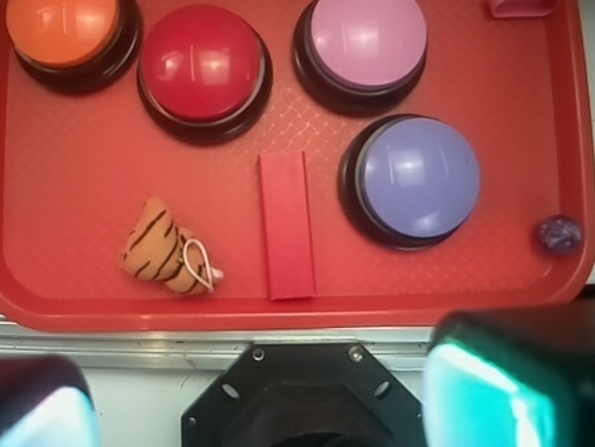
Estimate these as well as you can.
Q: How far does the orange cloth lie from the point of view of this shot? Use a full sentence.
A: The camera can't see the orange cloth from here.
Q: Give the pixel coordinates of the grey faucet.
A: No grey faucet in view, so I can't say.
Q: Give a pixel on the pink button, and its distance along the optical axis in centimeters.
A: (365,30), 27.1 cm
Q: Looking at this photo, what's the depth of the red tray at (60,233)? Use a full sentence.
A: The red tray at (60,233) is at a depth of 28.3 cm.
